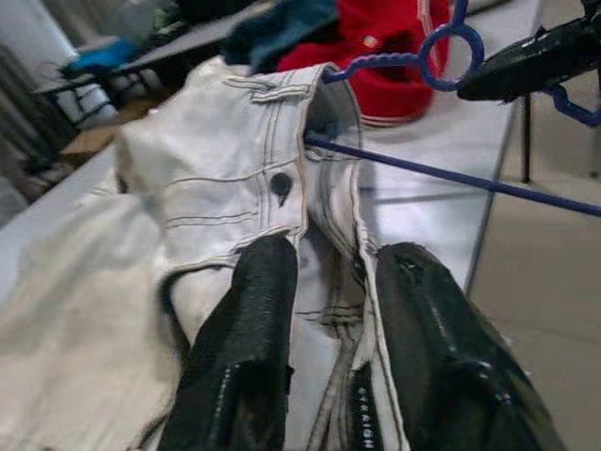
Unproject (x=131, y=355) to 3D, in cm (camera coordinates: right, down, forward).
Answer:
(-10.8, 8.3, 23.7)

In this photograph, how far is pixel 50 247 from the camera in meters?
0.320

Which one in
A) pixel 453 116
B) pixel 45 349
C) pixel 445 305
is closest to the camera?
pixel 445 305

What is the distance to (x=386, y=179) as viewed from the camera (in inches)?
12.94

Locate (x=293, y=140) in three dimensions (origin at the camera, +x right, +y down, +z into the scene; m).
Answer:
(-0.007, -0.053, 0.239)

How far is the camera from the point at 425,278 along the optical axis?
0.075m

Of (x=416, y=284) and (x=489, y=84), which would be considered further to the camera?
(x=489, y=84)

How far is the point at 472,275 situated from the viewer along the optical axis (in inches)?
9.20

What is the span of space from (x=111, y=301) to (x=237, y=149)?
141 millimetres

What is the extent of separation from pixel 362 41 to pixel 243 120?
224 mm

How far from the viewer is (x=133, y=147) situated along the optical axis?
0.307 metres

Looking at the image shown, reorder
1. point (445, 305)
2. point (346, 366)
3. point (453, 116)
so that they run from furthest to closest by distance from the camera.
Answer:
point (453, 116) → point (346, 366) → point (445, 305)

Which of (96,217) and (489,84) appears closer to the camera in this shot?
(489,84)

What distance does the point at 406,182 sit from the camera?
319mm

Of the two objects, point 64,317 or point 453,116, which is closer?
point 64,317

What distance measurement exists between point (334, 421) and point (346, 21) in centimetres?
43.3

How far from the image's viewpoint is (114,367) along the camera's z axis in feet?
0.776

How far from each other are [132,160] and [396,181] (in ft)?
0.728

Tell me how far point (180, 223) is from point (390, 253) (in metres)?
0.179

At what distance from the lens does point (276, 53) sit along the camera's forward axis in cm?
51.8

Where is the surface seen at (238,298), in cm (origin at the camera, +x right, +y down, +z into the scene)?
(-1.2, 1.4, 6.9)

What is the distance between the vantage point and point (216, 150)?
267 mm

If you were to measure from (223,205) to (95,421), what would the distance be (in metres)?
0.145
